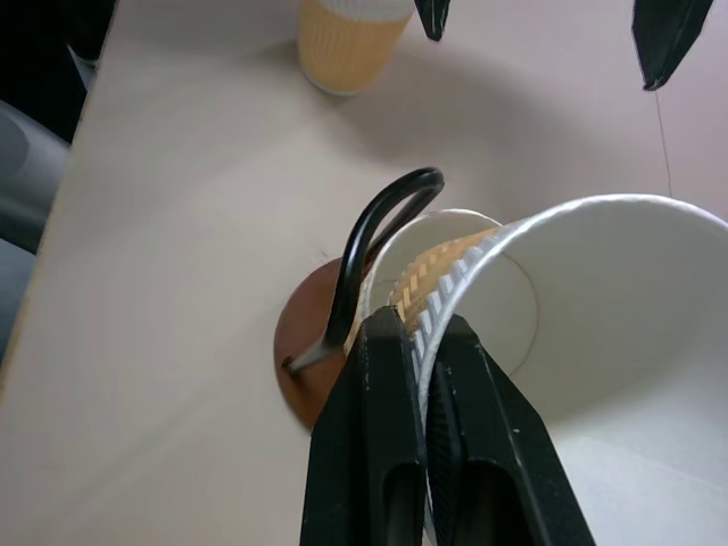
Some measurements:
### How far is the point at (334, 464) from where the picture was taken? Spell it out.
six centimetres

### Determine the distance from the point at (334, 464) to the point at (705, 242). Spell it out.
seven centimetres

### At what distance from the camera does the point at (576, 460) appear? Spell it out.
twelve centimetres

### What distance is the point at (294, 226) from the camera at? Spell it out.
twenty-six centimetres

### Which object, the point at (673, 457) or the point at (304, 19), has more distance to the camera?
the point at (304, 19)

### what is distance of the point at (705, 242) to the camera
Spell it out.
seven centimetres

